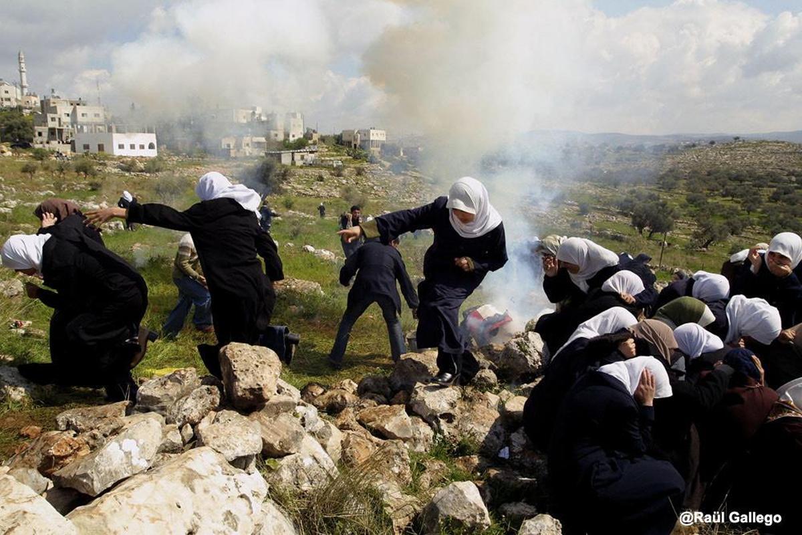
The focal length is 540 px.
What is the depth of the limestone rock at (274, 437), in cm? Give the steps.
Opposite edges: (251, 414), (299, 448)
Actual size ≈ 31.9 cm
Size in pixels = √((299 - 251)² + (448 - 414)²) = 59 px
Depth = focal length × actual size / size in pixels = 540 × 31.9 / 59 = 292.0 cm
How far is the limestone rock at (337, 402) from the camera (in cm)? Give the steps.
Opposite edges: (319, 410), (354, 393)
Actual size ≈ 29.2 cm
Size in pixels = √((354 - 319)² + (410 - 393)²) = 39 px
Depth = focal length × actual size / size in pixels = 540 × 29.2 / 39 = 404.3 cm
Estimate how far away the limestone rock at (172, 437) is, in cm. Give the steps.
Opposite edges: (170, 424), (170, 453)
Actual size ≈ 15.3 cm
Size in pixels = 453 - 424 = 29 px
Depth = focal length × actual size / size in pixels = 540 × 15.3 / 29 = 284.9 cm
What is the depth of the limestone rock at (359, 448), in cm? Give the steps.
Opposite edges: (354, 430), (354, 466)
Actual size ≈ 22.3 cm
Size in pixels = 466 - 430 = 36 px
Depth = focal length × actual size / size in pixels = 540 × 22.3 / 36 = 334.5 cm
